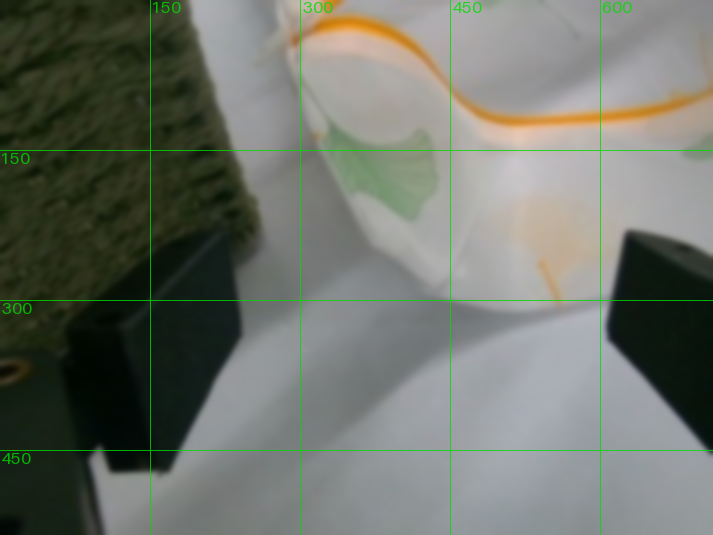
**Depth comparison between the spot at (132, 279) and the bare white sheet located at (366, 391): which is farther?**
bare white sheet located at (366, 391)

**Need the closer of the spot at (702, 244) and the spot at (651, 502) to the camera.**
spot at (651, 502)

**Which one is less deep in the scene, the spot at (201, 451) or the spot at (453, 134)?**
spot at (201, 451)

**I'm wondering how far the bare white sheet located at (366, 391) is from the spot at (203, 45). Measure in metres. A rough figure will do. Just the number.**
0.16

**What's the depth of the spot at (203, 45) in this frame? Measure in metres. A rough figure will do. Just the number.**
0.21

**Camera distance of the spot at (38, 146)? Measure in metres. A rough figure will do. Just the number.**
0.10

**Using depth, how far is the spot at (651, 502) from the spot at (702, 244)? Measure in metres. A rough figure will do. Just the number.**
0.10

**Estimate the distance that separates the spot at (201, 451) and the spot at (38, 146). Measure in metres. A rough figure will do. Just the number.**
0.09

